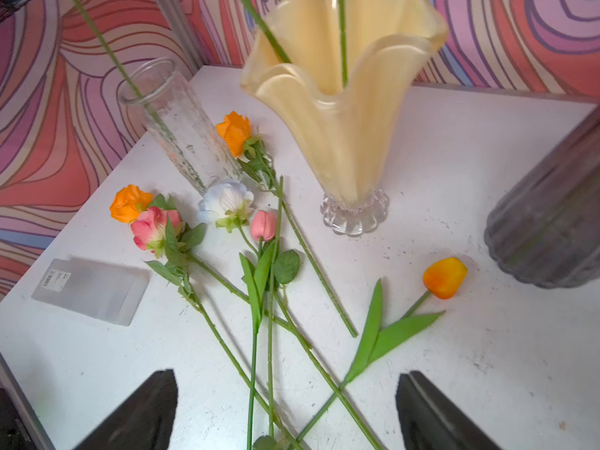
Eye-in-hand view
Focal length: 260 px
If we want the orange tulip seen at (444, 274) and the pink tulip seen at (263, 222) less likely to touch, which way should the pink tulip seen at (263, 222) be nudged sideways in the picture, left or right?

left

Reading the photo row by row from the bottom, which of the white flower seen at (227, 201) or the orange tulip seen at (444, 274) would you reach first?

the orange tulip

From the middle of the image, which direction, right or left, should a sideways sweep go so that it reaches the border having never met the orange tulip seen at (444, 274)?

left

